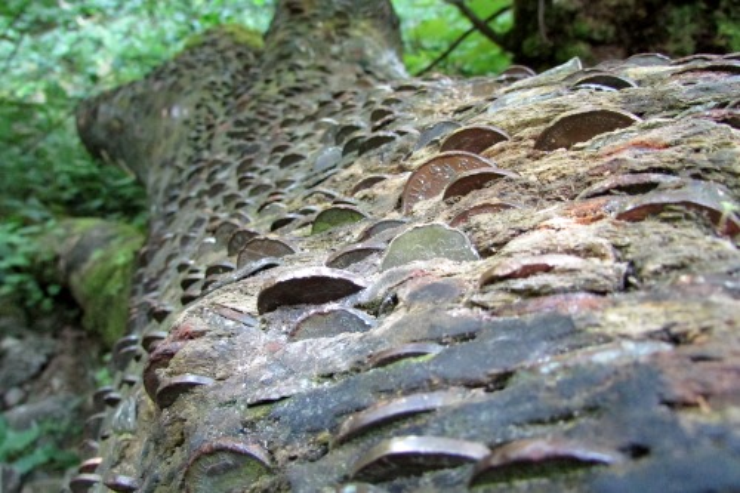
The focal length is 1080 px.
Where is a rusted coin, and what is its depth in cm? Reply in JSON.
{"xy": [537, 459], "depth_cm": 17.4}
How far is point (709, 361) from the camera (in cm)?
17.6
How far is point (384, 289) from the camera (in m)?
0.209
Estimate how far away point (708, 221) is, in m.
0.194
